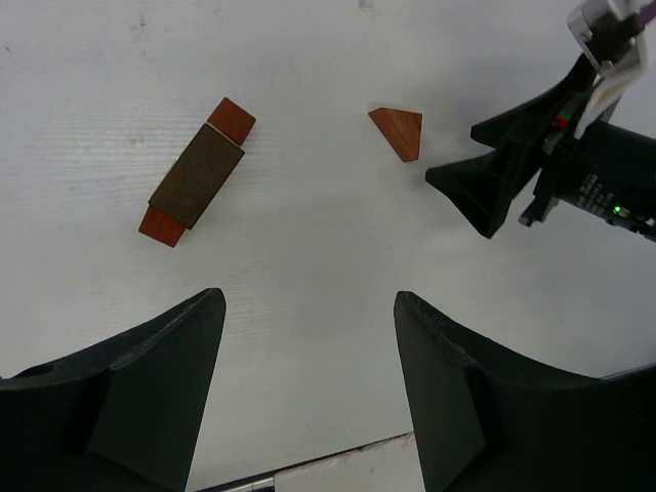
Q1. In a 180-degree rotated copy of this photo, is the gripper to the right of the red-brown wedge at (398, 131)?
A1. yes

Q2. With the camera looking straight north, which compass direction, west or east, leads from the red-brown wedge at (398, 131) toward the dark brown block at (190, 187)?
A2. west

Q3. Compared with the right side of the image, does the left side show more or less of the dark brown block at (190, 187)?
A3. more

